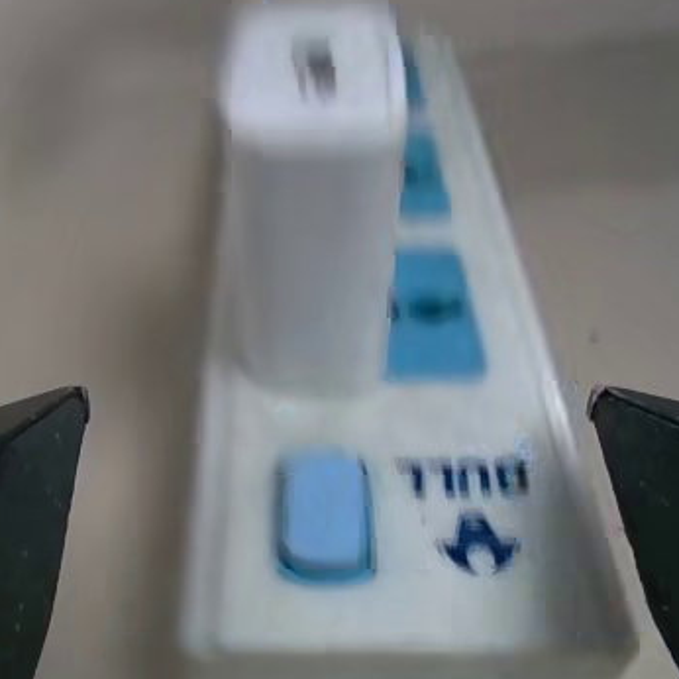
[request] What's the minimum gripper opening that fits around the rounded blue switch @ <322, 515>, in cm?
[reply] around 1.4 cm
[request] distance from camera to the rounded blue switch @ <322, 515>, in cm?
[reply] around 11.0 cm
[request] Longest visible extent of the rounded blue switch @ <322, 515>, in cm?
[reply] around 1.9 cm
